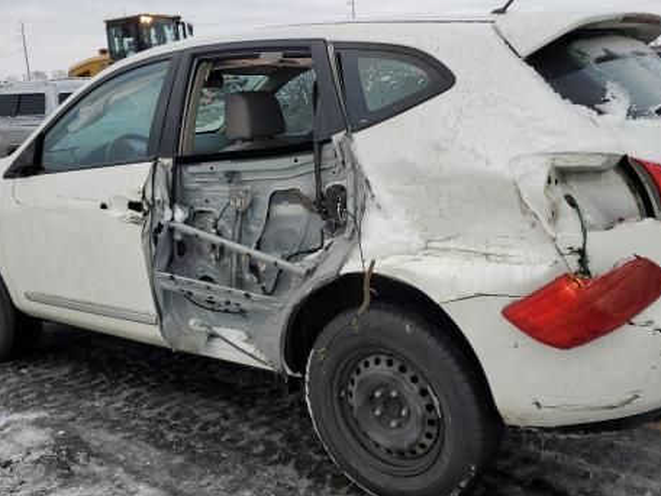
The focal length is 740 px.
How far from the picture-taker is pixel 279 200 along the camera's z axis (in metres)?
2.99

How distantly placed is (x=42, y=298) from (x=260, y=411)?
1344 mm

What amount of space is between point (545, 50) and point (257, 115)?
119 cm

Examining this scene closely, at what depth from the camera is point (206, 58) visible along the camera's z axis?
325cm

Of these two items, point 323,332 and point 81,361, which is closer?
point 323,332

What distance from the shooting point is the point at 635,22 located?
9.49 feet

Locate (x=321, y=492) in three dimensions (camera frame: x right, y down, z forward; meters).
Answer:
(-0.04, 0.95, 2.88)

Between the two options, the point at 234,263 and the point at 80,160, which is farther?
the point at 80,160

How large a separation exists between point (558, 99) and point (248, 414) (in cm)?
209

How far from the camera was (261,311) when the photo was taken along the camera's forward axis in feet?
9.88

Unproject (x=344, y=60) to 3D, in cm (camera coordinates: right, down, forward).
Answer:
(5, -71, 279)

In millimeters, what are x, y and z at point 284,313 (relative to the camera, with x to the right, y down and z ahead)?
(-179, 258, 2880)

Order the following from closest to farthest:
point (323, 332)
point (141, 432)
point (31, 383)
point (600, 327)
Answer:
1. point (600, 327)
2. point (323, 332)
3. point (141, 432)
4. point (31, 383)

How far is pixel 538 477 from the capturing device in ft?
9.54

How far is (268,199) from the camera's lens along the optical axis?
3000 millimetres

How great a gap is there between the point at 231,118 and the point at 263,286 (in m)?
0.72

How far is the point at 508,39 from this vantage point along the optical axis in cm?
254

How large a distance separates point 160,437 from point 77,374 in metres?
1.05

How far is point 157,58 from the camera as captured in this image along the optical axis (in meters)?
3.41

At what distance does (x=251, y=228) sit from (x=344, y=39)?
85cm

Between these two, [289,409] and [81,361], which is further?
[81,361]

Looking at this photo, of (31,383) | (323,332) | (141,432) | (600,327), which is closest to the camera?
(600,327)

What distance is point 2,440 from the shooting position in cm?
342
